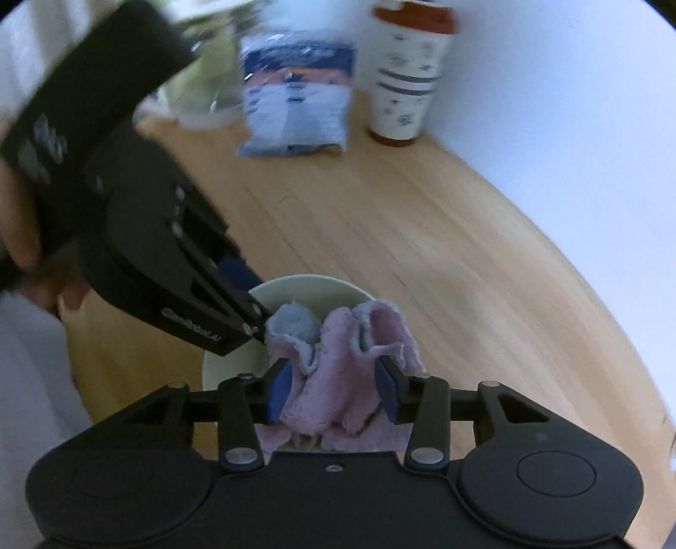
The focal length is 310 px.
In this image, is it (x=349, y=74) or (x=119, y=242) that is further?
(x=349, y=74)

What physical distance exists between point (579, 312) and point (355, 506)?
0.358 meters

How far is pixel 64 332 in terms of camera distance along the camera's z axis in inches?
9.74

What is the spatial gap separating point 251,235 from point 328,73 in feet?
0.689

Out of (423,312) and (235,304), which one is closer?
(235,304)

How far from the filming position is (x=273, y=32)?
0.913 ft

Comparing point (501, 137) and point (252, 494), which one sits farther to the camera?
point (501, 137)

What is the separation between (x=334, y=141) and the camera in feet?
1.127

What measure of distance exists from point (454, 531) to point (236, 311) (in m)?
0.130

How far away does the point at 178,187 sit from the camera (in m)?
0.149

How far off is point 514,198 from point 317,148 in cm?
25.3

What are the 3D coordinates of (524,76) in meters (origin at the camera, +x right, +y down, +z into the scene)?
(0.202, -0.226, 0.225)

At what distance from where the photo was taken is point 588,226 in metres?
0.261

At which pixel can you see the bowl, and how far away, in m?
[304, 292], 0.203 m

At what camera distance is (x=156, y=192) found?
123 millimetres

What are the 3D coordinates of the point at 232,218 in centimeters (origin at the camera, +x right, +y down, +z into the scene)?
(-10.4, -7.9, 31.4)

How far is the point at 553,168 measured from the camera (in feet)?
0.872

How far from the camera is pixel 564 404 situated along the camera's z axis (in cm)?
22.9
